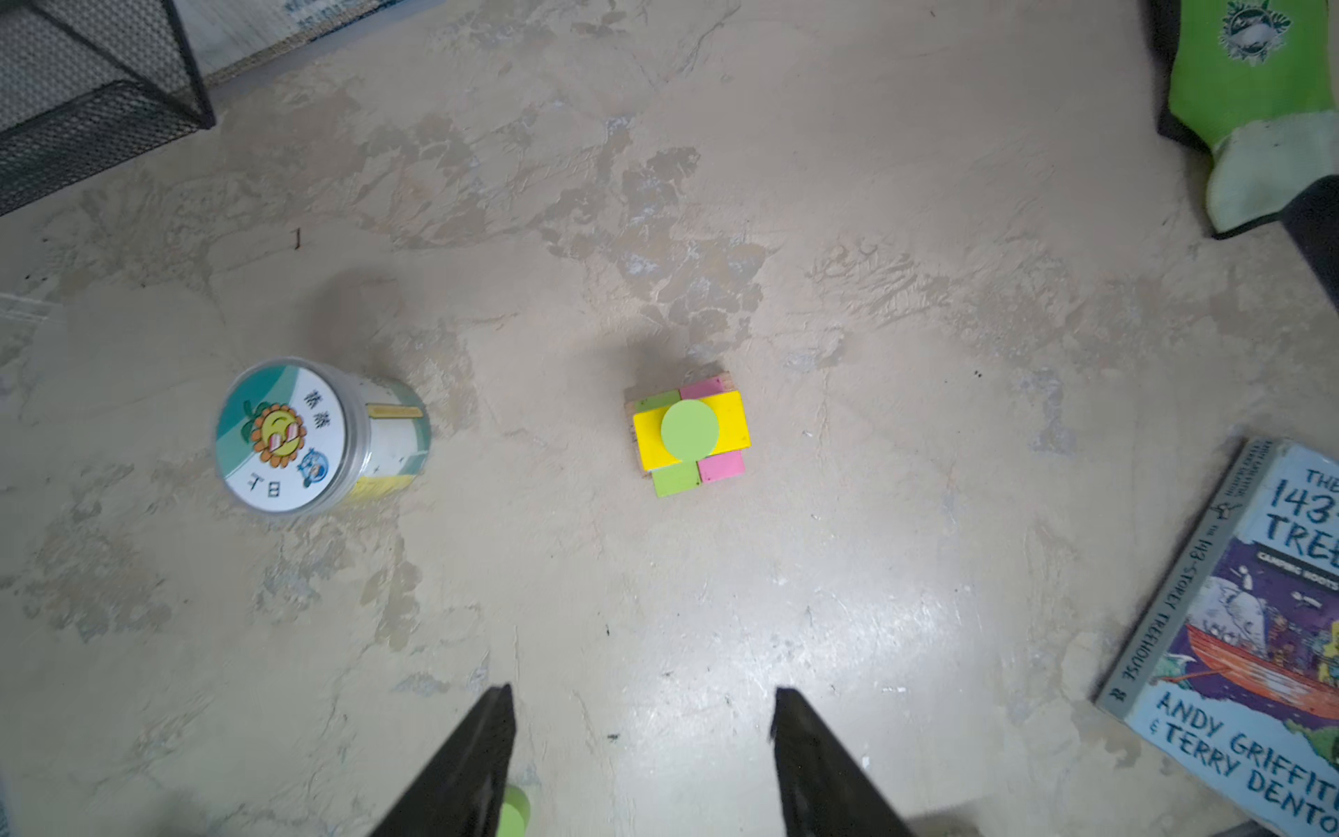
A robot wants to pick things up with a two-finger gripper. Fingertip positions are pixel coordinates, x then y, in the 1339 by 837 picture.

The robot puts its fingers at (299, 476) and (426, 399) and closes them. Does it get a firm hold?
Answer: No

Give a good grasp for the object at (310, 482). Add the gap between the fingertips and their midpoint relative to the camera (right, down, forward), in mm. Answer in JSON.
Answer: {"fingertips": [[319, 359], [322, 516]], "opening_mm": 90, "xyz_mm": [-197, 19, 287]}

